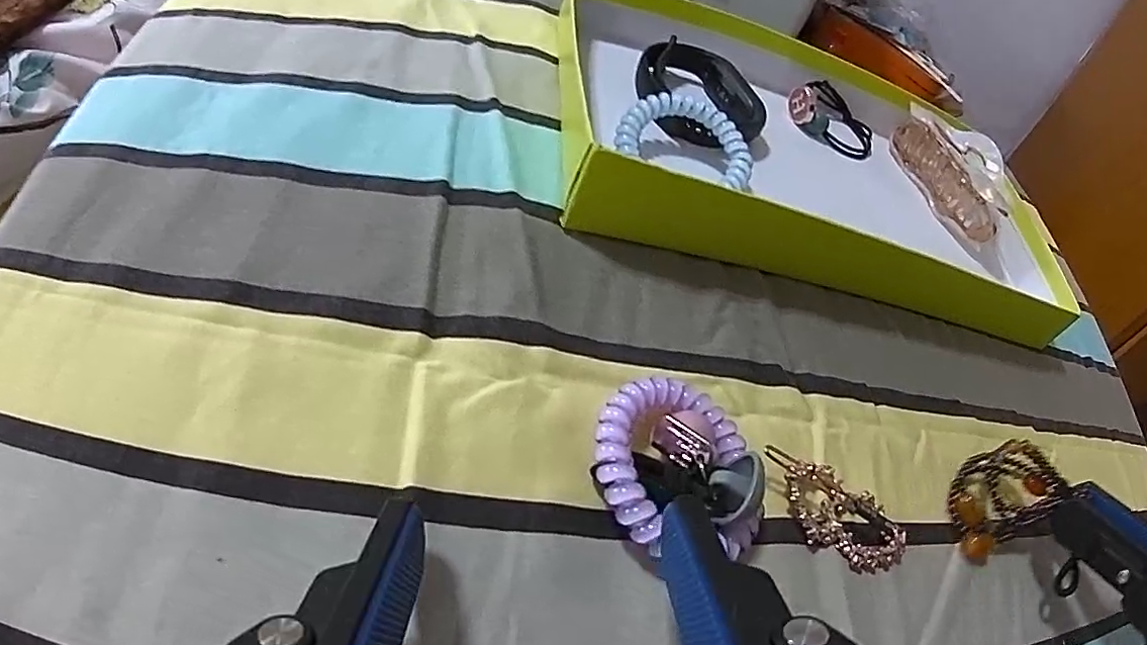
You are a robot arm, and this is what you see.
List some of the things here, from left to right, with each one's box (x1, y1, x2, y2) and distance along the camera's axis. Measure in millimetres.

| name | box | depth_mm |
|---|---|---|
| purple spiral hair tie | [593, 377, 761, 559] | 158 |
| light blue spiral hair tie | [613, 91, 753, 191] | 221 |
| gold hair clip | [764, 446, 906, 573] | 167 |
| black hair tie | [800, 79, 873, 161] | 298 |

